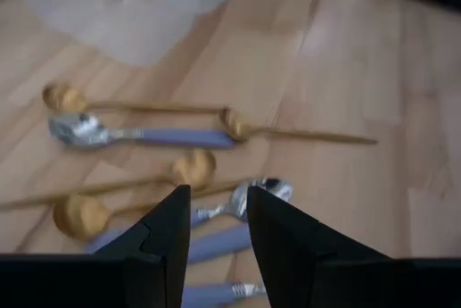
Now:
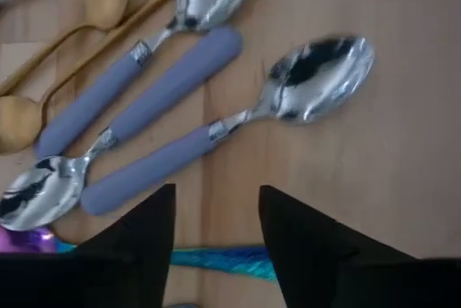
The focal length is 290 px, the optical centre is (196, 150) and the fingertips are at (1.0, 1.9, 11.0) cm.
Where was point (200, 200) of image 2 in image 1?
out of view
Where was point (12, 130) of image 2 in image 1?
[91, 223]
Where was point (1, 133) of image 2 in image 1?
[83, 221]
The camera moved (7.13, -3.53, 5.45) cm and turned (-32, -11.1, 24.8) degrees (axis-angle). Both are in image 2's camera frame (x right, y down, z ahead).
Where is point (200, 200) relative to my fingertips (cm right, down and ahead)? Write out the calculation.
Same point in image 1: out of view, so can't triangulate
Depth by eye: about 16.1 cm
Right of the camera = (x - centre x) * depth / focal length = (200 - 196) * 16.1 / 290 = 0.2 cm
Down from the camera = (y - centre y) * depth / focal length = (200 - 150) * 16.1 / 290 = 2.8 cm
Offset = (right, down, depth) - fingertips = (0.2, 2.8, 16.1) - (1.0, 1.9, 11.0) = (-0.8, 0.9, 5.1) cm
Would the fingertips close on that exact spot? no
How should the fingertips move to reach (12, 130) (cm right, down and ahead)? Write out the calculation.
Same point in image 1: (91, 223)
Lens distortion: small
Without the rotation = (91, 223) rotated by (32, 11.1, -24.8) degrees = (155, 86)
Disparity in x = 155 - 12 = 143 px
Pixels from centre = 155 - 196 = -41 px
Depth = (focal length * move right - pixels from centre * move ahead) / disparity = (290 * 7.13 - (-41) * 5.45) / 143 = (2067.7 - (-223.45)) / 143 = 2291.15 / 143 = 16.0 cm
Right of the camera = (x - centre x) * depth / focal length = (12 - 196) * 16.0 / 290 = -10.2 cm
Down from the camera = (y - centre y) * depth / focal length = (130 - 150) * 16.0 / 290 = -1.1 cm
Offset = (right, down, depth) - fingertips = (-10.2, -1.1, 16.0) - (1.0, 1.9, 11.0) = (-11.2, -3.0, 5.0) cm
Would the fingertips close on that exact spot? no
